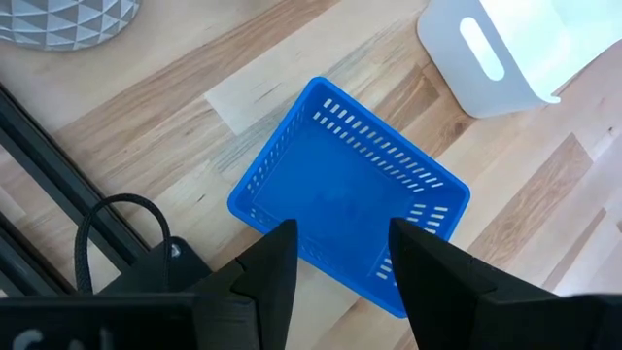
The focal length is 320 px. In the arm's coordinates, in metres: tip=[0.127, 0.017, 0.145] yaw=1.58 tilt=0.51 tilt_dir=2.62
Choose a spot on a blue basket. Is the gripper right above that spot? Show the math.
Blue basket: pixel (340, 176)
Spot straight below the gripper: (274, 217)
Gap right in the image ≈ 0.058 m
Gap up in the image ≈ 0.035 m
Image right, in the arm's axes = (cos(yaw), sin(yaw)) = (cos(1.58), sin(1.58)) = (-0.009, 1.000)
Image up, in the arm's axes = (-sin(yaw), cos(yaw)) = (-1.000, -0.009)
Move = gap right · image right + gap up · image up = 0.058 · (-0.009, 1.000) + 0.035 · (-1.000, -0.009) = (-0.036, 0.058) m
Target = tip + move = (0.127, 0.017) + (-0.036, 0.058) = (0.091, 0.075) m
Distance to move = √((-0.036)² + 0.058²) = 0.068 m
Lined up (within 0.02 m)? 0.068 ≥ 0.02, so no
